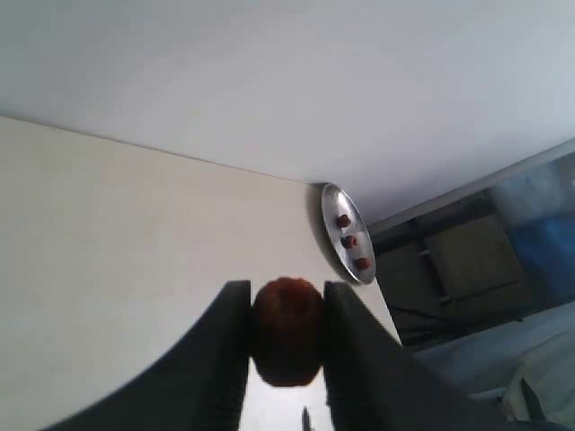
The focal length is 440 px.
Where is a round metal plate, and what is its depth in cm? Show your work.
Pixel: (336, 202)
Opposite edges: (324, 186), (371, 280)
Apparent size = sqrt((371 - 324)^2 + (280 - 186)^2) = 105 px
Real size: about 19.8 cm
Distance from the camera = focal length * real size / apparent size = 440 * 19.8 / 105 = 83.0 cm
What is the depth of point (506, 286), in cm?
333.5
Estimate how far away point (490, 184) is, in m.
1.311
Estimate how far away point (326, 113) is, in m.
0.560
